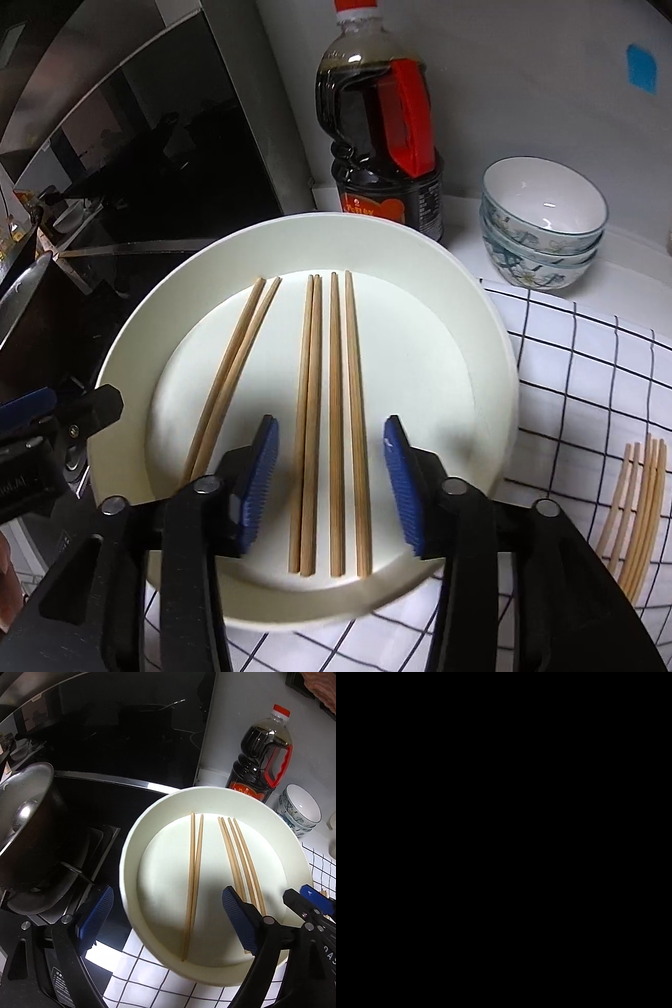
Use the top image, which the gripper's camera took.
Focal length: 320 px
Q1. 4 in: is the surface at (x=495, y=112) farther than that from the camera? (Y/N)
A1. Y

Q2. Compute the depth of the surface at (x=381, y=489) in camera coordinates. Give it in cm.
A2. about 17.5 cm

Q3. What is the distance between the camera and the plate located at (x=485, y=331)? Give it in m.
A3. about 0.174 m

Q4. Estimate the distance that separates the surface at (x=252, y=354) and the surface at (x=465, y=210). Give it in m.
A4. about 0.268 m

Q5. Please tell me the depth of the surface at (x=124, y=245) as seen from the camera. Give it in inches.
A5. about 20.2 in

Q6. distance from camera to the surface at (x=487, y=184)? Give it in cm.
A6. about 22.3 cm

